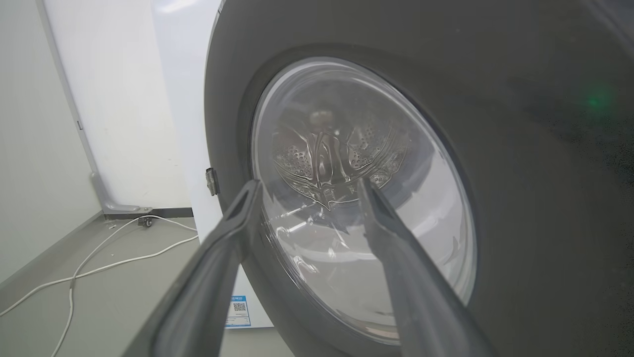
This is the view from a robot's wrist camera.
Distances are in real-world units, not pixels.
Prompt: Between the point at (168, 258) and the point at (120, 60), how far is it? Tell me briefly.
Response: I get 0.765 m.

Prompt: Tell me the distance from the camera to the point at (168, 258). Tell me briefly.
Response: 0.912 m from the camera.

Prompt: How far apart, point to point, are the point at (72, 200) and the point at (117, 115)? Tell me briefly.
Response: Looks like 0.391 m.

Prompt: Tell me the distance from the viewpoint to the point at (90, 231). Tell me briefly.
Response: Depth: 1.059 m.

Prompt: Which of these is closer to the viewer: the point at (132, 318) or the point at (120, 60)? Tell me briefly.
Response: The point at (132, 318) is closer to the camera.

